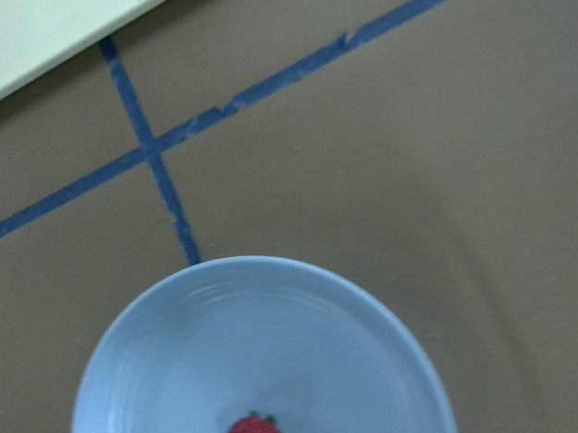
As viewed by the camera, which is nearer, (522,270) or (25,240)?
(522,270)

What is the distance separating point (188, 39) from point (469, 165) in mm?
180

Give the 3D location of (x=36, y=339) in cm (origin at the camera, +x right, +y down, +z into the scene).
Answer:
(-16.0, 7.8, 27.0)

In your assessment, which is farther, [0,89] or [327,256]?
[0,89]

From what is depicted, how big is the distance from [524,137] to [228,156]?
0.160m

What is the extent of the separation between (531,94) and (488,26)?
4.3cm

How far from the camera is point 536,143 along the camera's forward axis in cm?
21.8

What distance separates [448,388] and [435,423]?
0.023 metres

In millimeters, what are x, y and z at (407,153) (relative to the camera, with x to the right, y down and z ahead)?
(64, -34, 231)

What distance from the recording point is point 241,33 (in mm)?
253

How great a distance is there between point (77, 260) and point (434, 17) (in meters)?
0.254

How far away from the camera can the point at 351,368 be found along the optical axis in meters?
0.226

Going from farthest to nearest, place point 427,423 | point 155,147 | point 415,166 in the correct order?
point 155,147, point 415,166, point 427,423

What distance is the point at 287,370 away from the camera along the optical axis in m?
0.234

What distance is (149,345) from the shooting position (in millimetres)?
242

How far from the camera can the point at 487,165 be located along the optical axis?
0.730 feet

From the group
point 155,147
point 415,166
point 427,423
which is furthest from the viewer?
point 155,147

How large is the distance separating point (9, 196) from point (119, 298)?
0.341 feet

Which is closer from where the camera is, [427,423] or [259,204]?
[427,423]

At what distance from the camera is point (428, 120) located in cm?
23.0

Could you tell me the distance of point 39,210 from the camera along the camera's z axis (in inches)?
10.82

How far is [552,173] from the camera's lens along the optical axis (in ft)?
0.709

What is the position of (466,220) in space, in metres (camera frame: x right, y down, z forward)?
(0.093, 0.002, 0.223)
